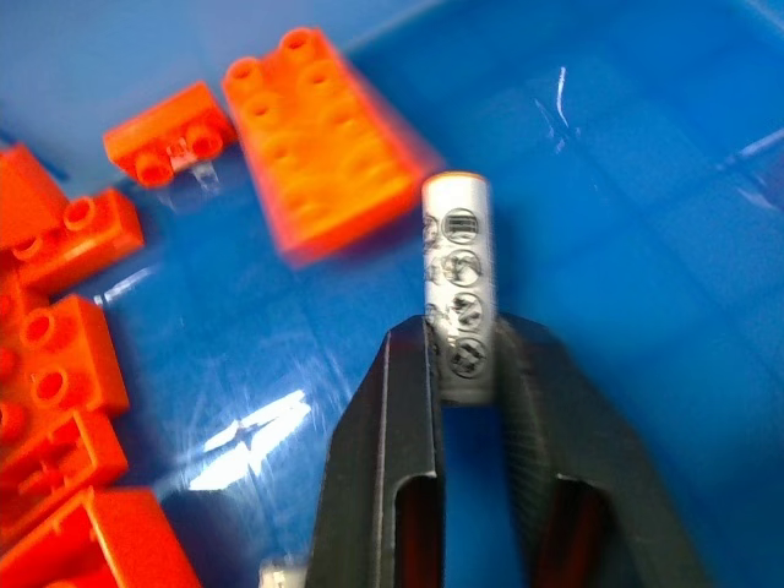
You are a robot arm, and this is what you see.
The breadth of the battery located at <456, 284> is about 0.5 inches.
